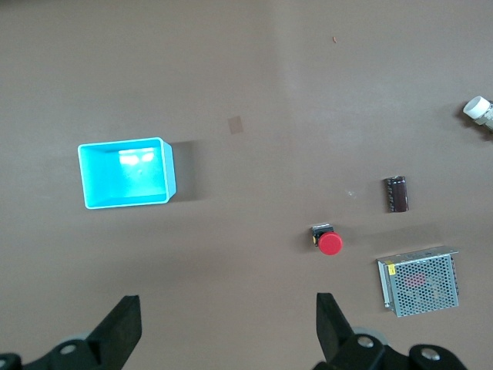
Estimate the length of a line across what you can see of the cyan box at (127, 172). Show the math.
True span ≈ 15.4 cm
Edges: (81, 177), (174, 169)
Span in the image = √((174 - 81)² + (177 - 169)²) = 93 px
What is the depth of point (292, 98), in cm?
54.0
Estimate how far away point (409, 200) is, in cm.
54.8
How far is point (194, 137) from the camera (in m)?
0.553
